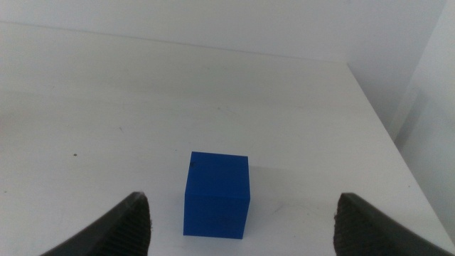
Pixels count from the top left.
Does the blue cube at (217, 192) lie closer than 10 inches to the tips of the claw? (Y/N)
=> Y
